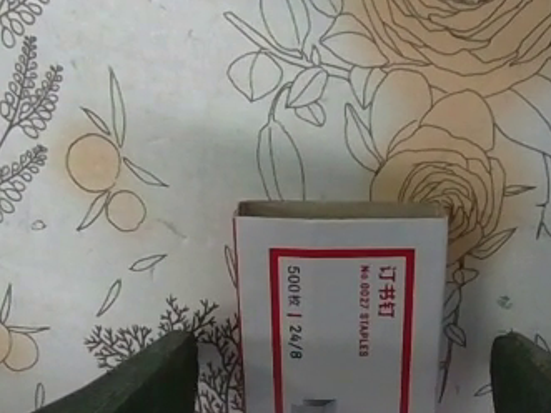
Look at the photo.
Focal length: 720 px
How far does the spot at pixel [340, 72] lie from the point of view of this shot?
133mm

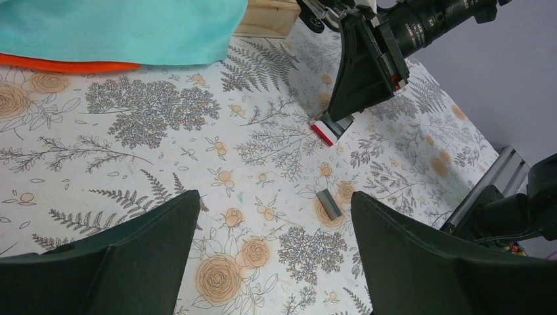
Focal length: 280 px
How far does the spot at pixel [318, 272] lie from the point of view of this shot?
284mm

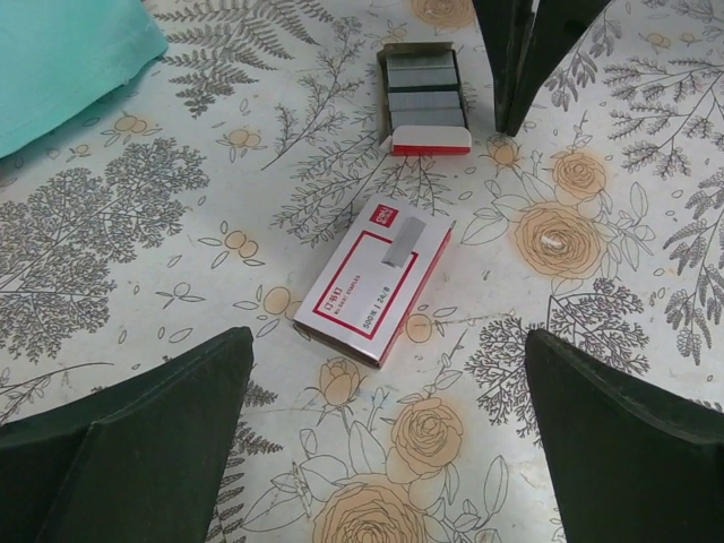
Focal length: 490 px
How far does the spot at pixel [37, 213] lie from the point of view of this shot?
234mm

